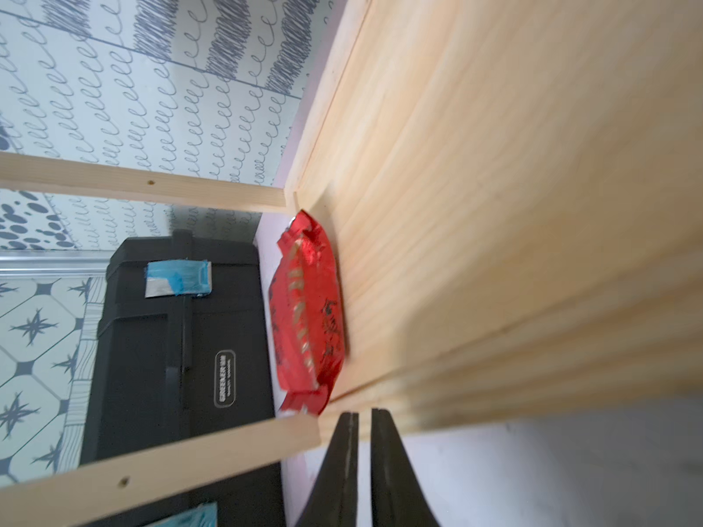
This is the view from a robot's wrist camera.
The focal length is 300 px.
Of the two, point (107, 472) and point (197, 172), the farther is point (197, 172).
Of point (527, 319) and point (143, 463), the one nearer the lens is point (527, 319).
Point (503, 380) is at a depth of 7.3 cm.
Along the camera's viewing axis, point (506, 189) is 7.5 cm out.
